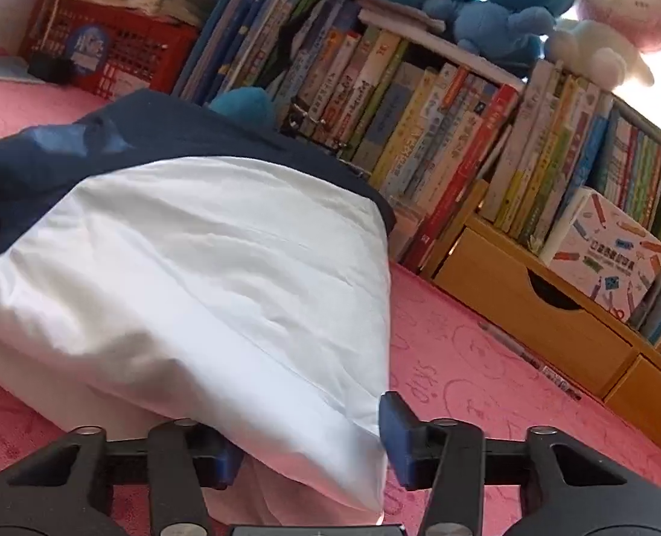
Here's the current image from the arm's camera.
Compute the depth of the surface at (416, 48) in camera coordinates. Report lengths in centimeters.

I'd say 47.0 cm.

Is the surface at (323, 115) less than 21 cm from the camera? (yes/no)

no

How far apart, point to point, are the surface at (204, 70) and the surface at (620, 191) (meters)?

approx 0.513 m

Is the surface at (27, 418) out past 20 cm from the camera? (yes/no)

no

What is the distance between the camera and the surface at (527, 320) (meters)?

Roughly 0.439 m.

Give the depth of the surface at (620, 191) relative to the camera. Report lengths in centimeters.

About 44.9 cm.

